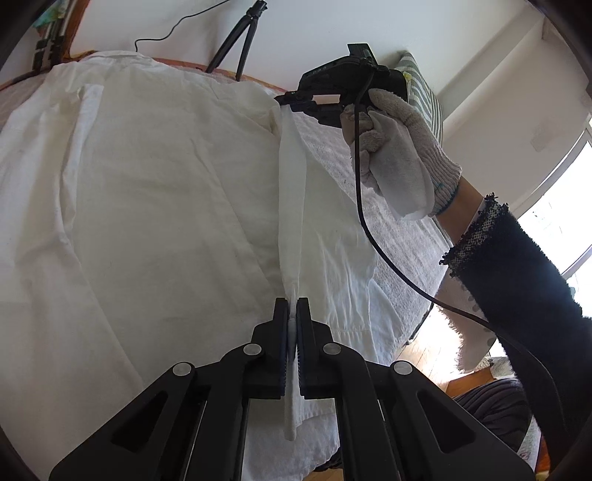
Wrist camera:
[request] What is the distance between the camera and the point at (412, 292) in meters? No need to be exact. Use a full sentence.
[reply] The camera is separated from the point at (412, 292) by 0.26 m.
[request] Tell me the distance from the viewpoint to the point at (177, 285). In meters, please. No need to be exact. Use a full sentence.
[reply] The depth of the point at (177, 285) is 0.11 m.
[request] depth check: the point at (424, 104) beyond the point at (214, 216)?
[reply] yes
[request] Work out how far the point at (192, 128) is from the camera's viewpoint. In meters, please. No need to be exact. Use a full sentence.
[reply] The distance from the camera to the point at (192, 128) is 0.20 m.
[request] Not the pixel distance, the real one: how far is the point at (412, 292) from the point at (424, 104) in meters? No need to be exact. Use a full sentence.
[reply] A string stretched from the point at (412, 292) to the point at (424, 104) would measure 0.81 m.
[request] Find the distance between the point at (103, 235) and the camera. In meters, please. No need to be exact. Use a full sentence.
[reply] Looking through the camera, the point at (103, 235) is about 0.10 m away.
